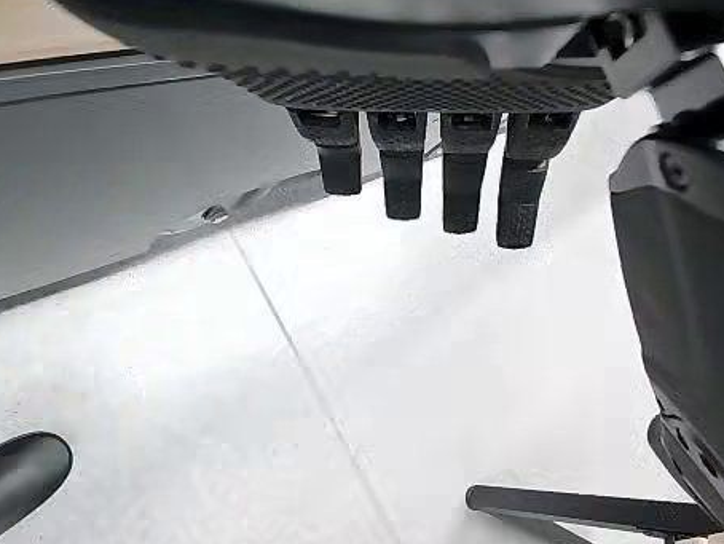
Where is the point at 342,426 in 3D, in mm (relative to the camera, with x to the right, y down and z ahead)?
(-23, 198, 634)

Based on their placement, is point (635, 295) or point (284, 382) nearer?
point (635, 295)

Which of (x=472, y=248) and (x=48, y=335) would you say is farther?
(x=472, y=248)

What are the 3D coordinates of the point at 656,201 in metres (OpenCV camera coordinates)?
(0.046, -0.011, 0.069)

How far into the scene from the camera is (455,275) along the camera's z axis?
76.3cm

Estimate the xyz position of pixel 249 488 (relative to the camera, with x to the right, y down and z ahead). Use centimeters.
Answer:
(-12.3, 24.3, 57.2)

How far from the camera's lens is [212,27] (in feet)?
0.195

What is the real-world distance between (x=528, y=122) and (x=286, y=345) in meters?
0.540

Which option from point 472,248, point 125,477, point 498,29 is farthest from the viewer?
point 472,248

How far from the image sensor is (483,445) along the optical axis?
2.374ft

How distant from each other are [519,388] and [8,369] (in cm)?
66.3

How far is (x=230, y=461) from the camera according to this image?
57.1 cm

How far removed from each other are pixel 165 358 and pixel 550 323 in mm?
624

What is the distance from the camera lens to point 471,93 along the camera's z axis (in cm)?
7.9

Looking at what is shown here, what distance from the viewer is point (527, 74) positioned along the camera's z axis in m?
0.067

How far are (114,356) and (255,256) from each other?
0.613 ft

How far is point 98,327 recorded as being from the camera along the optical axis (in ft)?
1.797

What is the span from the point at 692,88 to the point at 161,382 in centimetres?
58.3

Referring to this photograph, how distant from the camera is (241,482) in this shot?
0.570m

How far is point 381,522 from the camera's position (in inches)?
24.71

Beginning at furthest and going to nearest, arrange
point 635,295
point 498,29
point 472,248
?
point 472,248, point 635,295, point 498,29

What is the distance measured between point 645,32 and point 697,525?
55.3 cm
